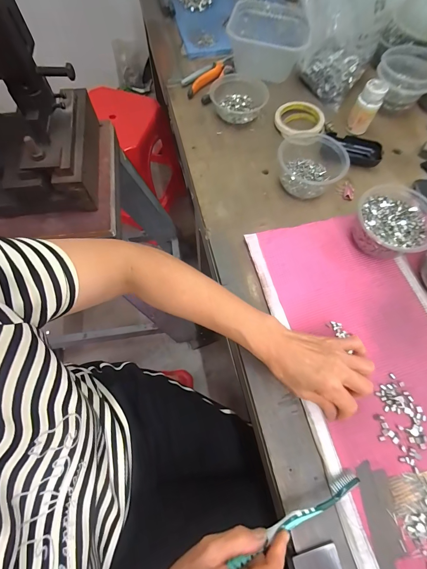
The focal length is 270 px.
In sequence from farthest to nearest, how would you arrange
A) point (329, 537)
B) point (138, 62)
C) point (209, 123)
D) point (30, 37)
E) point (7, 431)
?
point (138, 62) > point (209, 123) > point (30, 37) > point (329, 537) > point (7, 431)

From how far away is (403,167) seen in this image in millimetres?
517

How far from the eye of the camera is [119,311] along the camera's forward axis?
112.8cm

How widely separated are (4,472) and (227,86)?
67.4cm

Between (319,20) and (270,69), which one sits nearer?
(319,20)

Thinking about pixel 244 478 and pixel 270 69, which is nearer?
pixel 244 478

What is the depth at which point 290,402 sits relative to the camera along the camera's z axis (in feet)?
1.19

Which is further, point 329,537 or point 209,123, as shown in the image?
point 209,123

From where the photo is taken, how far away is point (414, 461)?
325mm

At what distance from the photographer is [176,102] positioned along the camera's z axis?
58.3 centimetres

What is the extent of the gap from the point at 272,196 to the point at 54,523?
20.15 inches

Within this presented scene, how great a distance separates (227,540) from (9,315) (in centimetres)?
29.4

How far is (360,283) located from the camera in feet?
1.37

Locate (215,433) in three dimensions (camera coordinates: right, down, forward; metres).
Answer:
(0.005, 0.297, 0.544)

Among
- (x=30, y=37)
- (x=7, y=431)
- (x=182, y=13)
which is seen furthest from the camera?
(x=182, y=13)

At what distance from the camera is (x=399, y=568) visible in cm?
28.8

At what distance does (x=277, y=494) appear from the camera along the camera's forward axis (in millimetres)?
322

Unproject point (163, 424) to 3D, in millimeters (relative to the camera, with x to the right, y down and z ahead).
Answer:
(-95, 265, 518)

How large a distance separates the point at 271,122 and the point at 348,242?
31.7cm

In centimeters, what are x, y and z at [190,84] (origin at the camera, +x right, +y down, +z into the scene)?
(-5.1, -43.6, 59.5)

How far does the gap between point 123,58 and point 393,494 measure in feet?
5.67

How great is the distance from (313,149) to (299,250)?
236 millimetres

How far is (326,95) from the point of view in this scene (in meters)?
0.58
